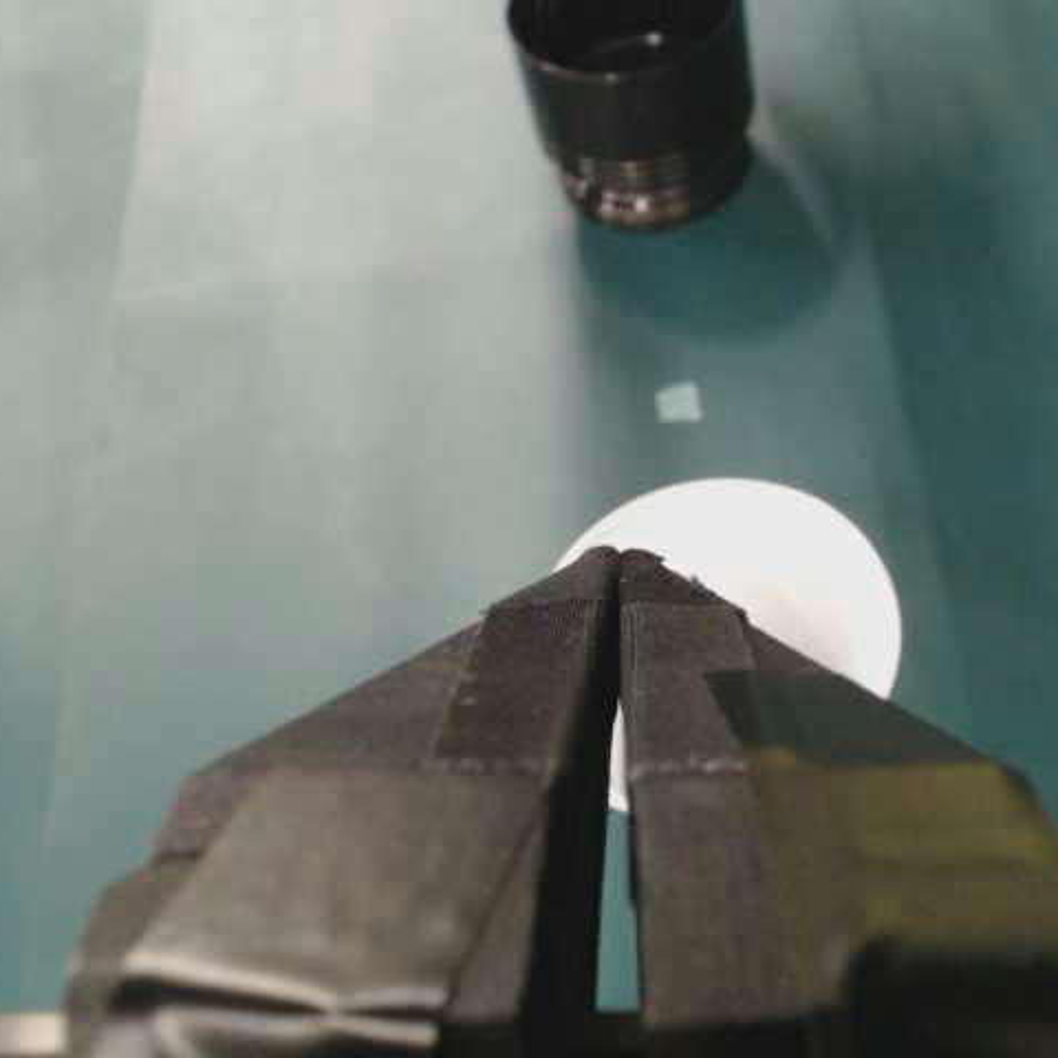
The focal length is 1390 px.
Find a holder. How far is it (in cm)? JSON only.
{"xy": [629, 100], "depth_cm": 38.6}
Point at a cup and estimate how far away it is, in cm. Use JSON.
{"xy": [832, 598], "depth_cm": 34.6}
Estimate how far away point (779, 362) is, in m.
0.404
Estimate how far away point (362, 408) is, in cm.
41.9
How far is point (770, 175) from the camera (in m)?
0.445
